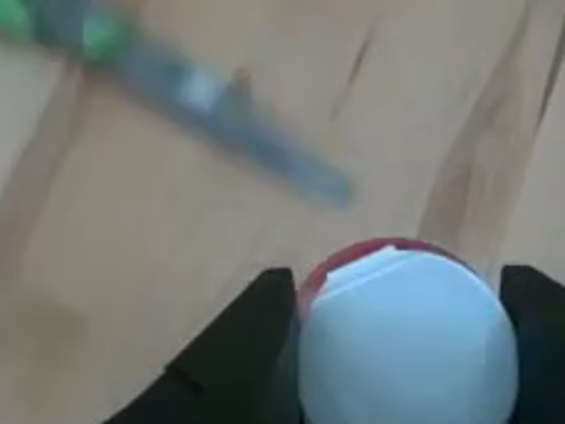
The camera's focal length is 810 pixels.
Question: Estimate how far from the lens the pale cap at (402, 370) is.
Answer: About 9.4 cm

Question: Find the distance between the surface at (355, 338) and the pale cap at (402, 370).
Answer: About 0.7 cm

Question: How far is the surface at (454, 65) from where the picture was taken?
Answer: About 23.4 cm

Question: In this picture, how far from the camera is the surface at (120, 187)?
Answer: About 22.3 cm

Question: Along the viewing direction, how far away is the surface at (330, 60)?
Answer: About 23.3 cm

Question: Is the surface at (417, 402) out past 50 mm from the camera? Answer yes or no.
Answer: Yes

